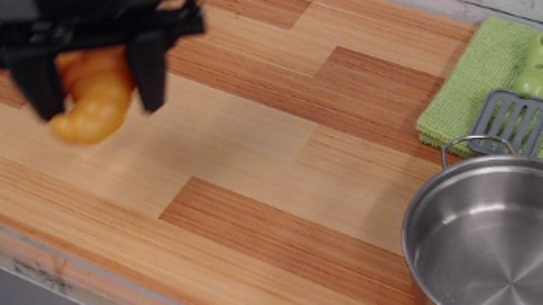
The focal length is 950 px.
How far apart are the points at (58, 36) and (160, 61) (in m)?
0.043
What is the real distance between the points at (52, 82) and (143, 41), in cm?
5.5
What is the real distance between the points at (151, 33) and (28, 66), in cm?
5.2
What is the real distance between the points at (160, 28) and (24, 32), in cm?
5.6
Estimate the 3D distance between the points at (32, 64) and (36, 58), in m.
0.004
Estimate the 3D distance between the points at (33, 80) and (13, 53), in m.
0.016
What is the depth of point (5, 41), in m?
0.392
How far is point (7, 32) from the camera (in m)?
0.391
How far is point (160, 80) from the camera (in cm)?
41.7
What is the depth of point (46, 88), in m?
0.407
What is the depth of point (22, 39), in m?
0.393
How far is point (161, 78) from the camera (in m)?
0.416
